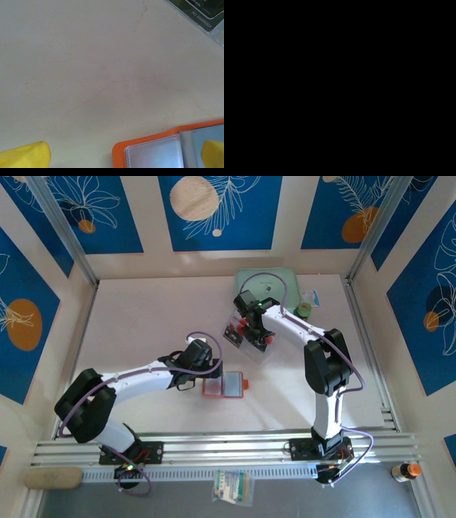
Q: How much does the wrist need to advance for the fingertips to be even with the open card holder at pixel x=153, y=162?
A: Still 2.8 centimeters.
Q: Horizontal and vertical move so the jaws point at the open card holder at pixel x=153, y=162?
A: Needs 2.7 centimeters right and 4.6 centimeters down to point at the open card holder at pixel x=153, y=162.
